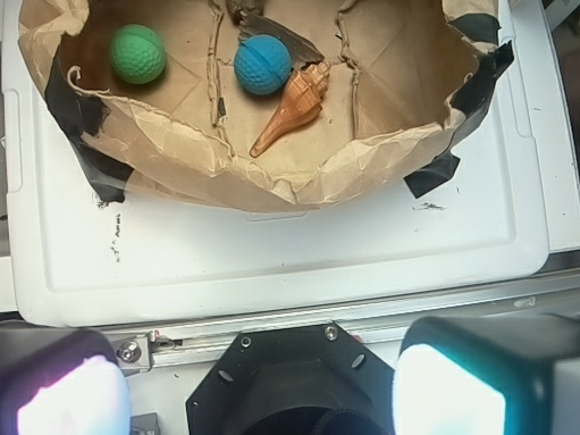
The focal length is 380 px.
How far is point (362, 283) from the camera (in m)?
0.277
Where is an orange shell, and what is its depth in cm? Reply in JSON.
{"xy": [294, 109], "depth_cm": 26.9}
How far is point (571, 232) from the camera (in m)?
0.277
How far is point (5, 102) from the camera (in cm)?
29.5
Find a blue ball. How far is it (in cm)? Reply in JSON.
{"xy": [263, 66], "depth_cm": 25.1}
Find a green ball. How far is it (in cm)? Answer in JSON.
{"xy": [137, 53], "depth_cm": 25.3}
